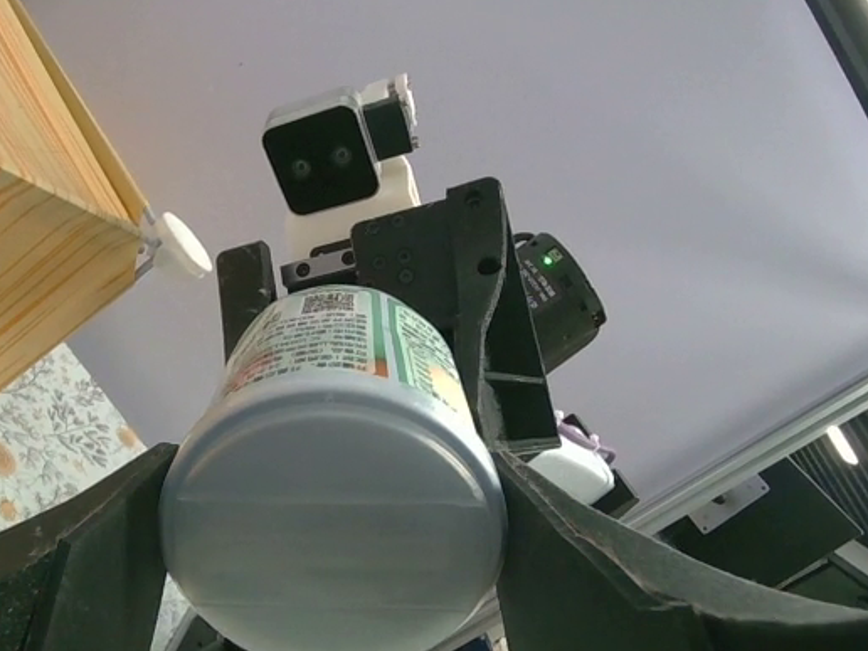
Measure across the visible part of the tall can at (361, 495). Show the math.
Actual size: about 6.0 cm
Edges: (208, 412), (499, 570)
Size in the image = sqrt((499 - 208)^2 + (570 - 412)^2) = 331 px
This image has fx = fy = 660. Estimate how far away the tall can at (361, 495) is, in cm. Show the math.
Distance = focal length * actual size / size in the image = 660 * 6.0 / 331 = 12.0 cm
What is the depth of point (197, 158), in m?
0.836
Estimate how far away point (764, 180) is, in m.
0.780
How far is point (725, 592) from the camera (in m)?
0.068
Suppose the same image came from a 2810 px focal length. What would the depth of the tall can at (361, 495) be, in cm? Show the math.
Distance = focal length * actual size / size in the image = 2810 * 6.0 / 331 = 50.9 cm
